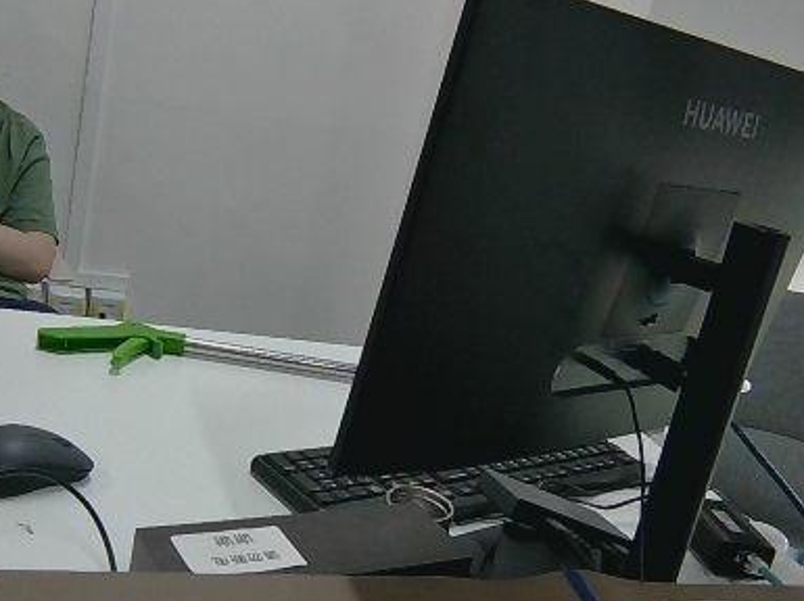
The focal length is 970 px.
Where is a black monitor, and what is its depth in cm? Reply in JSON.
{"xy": [604, 138], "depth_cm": 61.7}
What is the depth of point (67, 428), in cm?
89.4
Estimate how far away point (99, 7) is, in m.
2.152
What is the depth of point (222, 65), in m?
2.288
